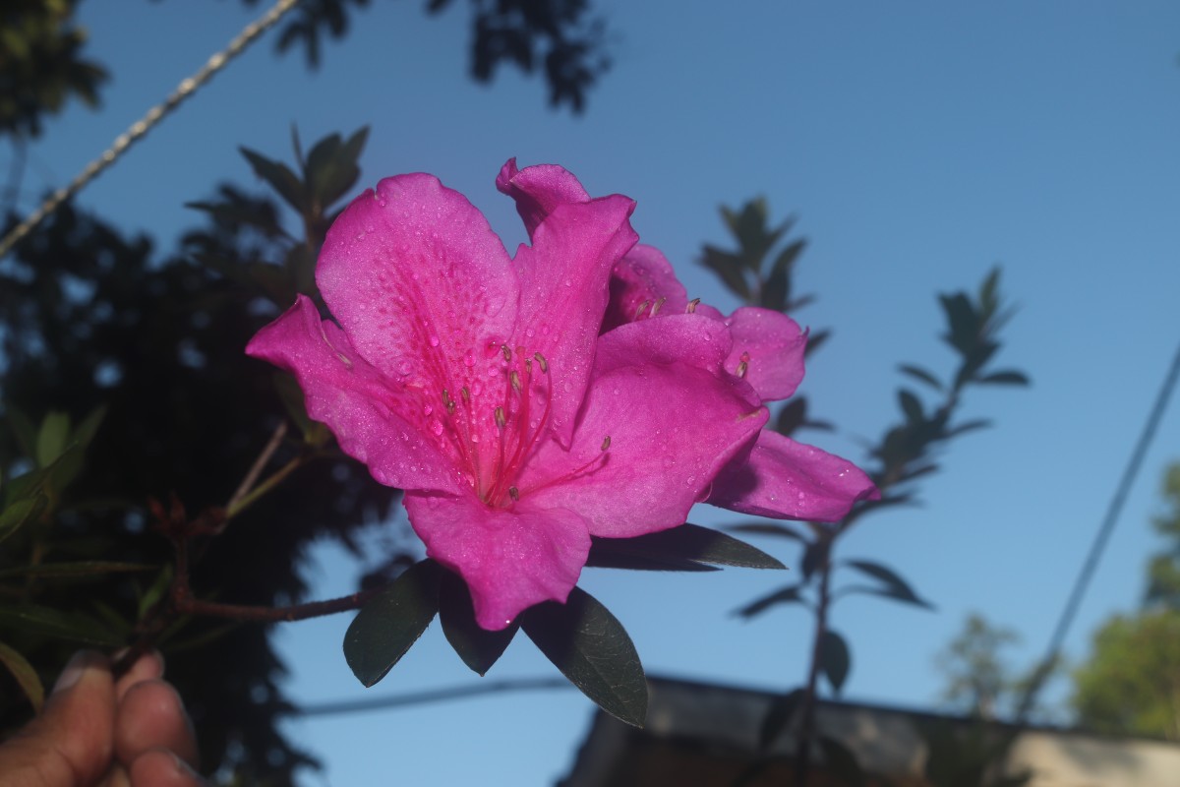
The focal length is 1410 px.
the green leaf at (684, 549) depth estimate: 246 mm
